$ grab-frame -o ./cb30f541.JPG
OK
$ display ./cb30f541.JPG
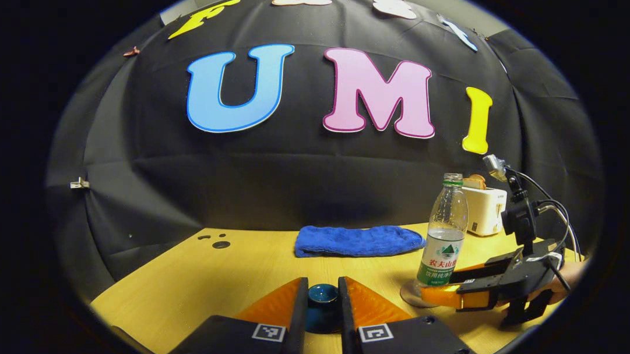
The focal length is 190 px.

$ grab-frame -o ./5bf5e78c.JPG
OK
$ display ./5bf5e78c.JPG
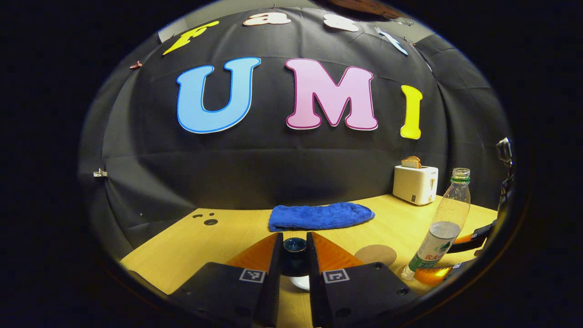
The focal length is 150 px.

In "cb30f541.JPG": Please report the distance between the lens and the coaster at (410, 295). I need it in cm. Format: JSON {"result_cm": 21.8}
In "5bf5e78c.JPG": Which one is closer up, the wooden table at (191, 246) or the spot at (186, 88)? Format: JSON {"result": "wooden table at (191, 246)"}
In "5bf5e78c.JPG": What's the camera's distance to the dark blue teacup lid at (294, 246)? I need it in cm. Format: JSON {"result_cm": 11.8}
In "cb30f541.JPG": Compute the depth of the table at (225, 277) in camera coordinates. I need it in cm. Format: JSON {"result_cm": 30.0}
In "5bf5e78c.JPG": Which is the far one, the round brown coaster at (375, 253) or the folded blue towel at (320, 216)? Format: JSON {"result": "folded blue towel"}
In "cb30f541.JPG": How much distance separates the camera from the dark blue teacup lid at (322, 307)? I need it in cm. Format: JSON {"result_cm": 9.7}
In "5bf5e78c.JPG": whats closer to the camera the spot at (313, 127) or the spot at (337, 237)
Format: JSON {"result": "spot at (337, 237)"}
